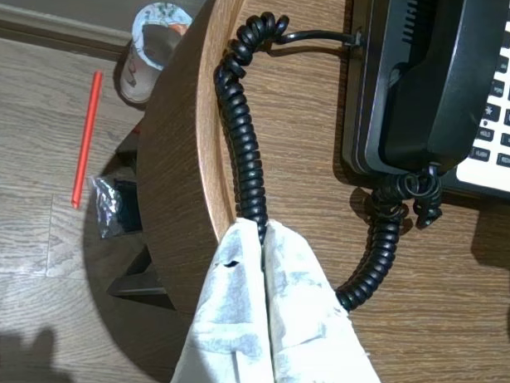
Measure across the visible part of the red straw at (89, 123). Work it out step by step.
True size ≈ 24.1 cm
Edges: (74, 207), (99, 70)
Size in pixels = √((99 − 74)² + (207 − 70)²) = 139 px
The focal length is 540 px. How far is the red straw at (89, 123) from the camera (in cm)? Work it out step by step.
Distance = focal length × true size ÷ size in pixels = 540 × 24.1 ÷ 139 = 93.6 cm
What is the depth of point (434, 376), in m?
0.376
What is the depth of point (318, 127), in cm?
34.5
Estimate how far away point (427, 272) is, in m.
0.375
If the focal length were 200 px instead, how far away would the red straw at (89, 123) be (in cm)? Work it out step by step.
Distance = focal length × true size ÷ size in pixels = 200 × 24.1 ÷ 139 = 34.7 cm
